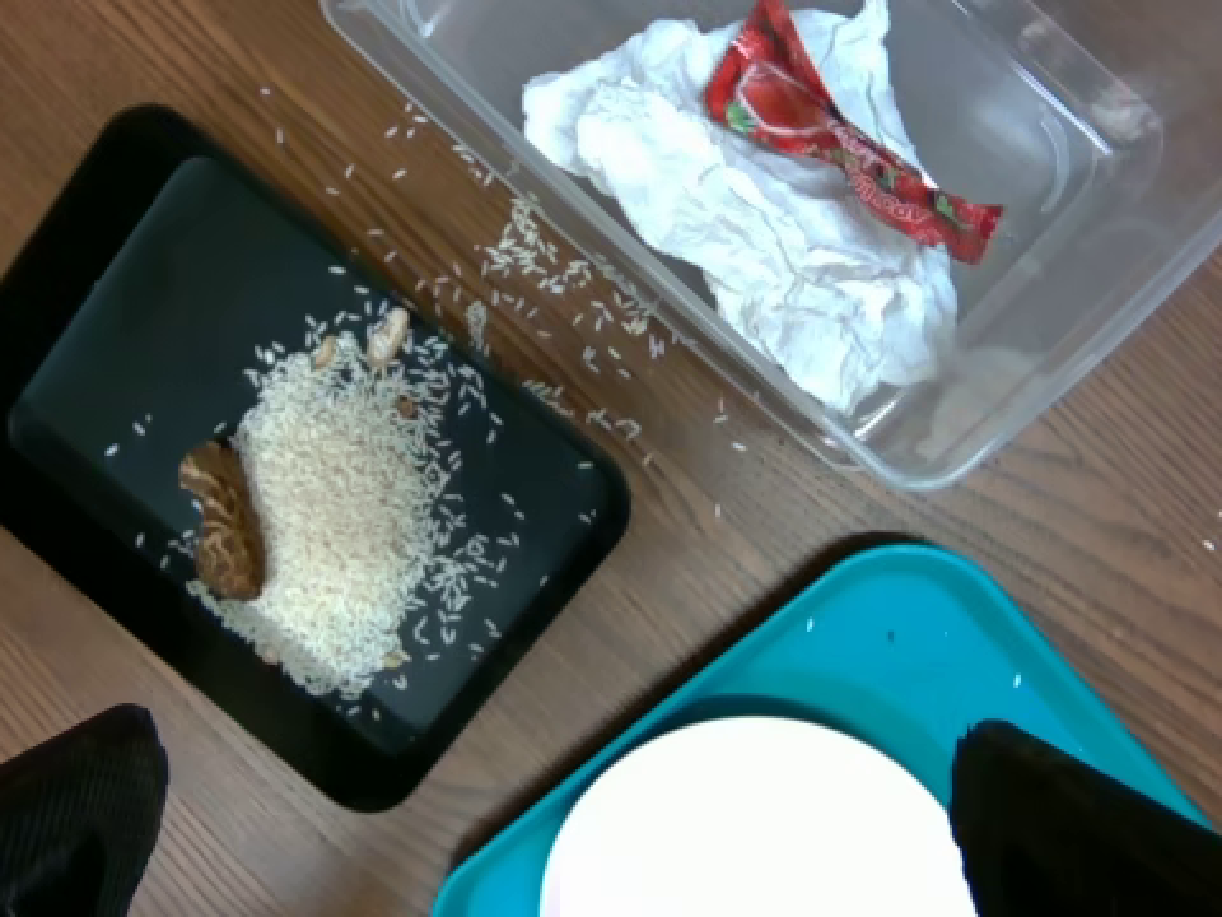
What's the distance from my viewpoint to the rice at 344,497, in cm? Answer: Roughly 37.3 centimeters.
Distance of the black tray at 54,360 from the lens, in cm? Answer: That's 38.3 centimeters.
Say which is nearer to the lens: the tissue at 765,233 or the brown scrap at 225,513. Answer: Looks like the tissue.
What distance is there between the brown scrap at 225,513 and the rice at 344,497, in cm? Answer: Around 5.2 centimeters.
